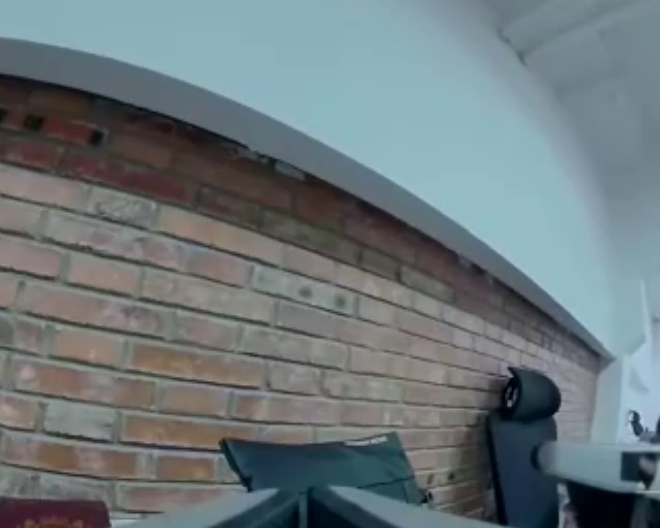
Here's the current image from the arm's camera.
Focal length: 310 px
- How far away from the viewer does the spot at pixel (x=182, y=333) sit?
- 467 millimeters.
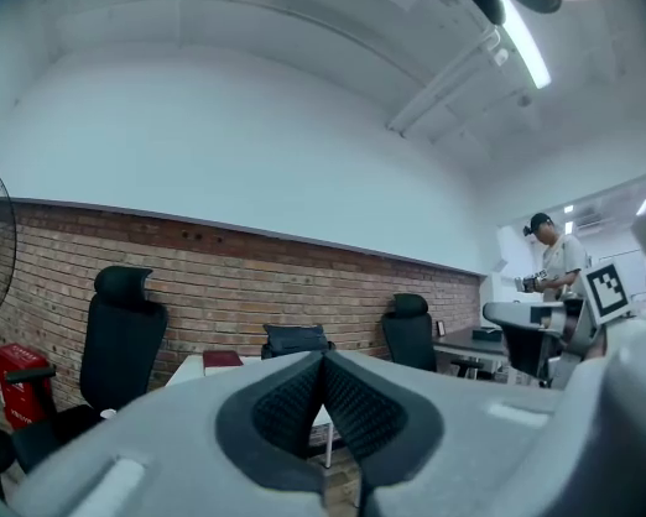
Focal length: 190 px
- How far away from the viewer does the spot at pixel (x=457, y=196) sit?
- 2002 millimeters.
